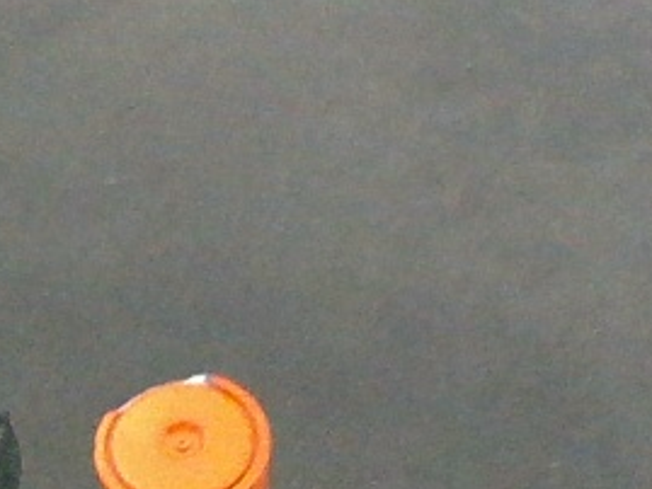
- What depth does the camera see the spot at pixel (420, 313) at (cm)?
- Estimated at 41.4 cm.
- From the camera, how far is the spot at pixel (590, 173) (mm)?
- The camera is 506 mm from the spot at pixel (590, 173).
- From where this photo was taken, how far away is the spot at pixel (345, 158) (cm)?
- 50.2 cm.
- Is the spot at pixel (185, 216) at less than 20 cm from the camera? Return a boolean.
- false
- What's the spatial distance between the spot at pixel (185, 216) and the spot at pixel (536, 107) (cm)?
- Somewhere around 22.1 cm.
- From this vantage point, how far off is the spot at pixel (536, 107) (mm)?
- Around 555 mm.
